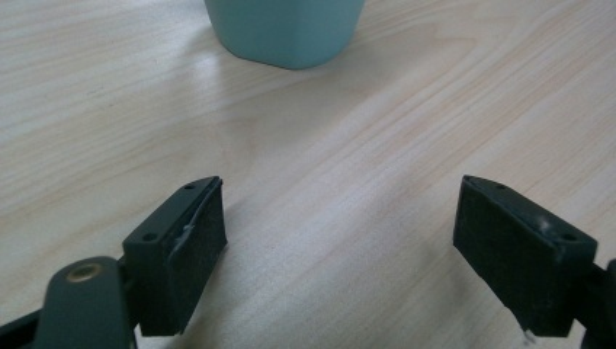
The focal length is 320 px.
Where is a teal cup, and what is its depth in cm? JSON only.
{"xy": [289, 34], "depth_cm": 12.9}
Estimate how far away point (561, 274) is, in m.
0.06
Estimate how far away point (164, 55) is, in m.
0.14
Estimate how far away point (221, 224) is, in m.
0.10
